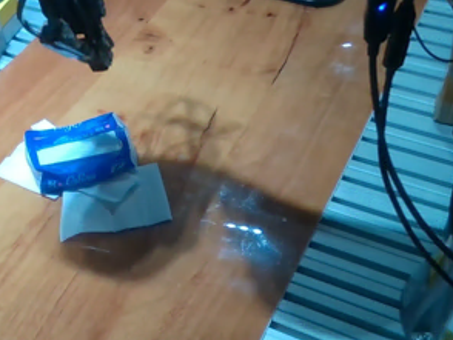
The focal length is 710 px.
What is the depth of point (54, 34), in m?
0.750
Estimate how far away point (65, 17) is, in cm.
76.5
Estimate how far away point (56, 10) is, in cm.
75.0
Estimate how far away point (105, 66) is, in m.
0.840
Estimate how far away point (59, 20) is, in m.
0.774
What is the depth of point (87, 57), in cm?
82.6
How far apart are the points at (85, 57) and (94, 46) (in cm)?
1.9
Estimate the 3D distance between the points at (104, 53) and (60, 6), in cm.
10.5
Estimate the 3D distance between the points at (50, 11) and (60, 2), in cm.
1.5
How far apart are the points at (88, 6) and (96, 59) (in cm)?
6.1
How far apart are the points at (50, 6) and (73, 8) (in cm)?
2.8
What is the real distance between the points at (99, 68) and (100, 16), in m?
0.061
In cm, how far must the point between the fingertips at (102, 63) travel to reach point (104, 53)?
1.3
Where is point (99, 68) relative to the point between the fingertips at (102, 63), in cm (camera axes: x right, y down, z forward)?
-0.1, 0.9, -2.1
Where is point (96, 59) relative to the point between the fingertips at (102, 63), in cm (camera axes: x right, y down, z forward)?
-0.4, 0.0, -2.7
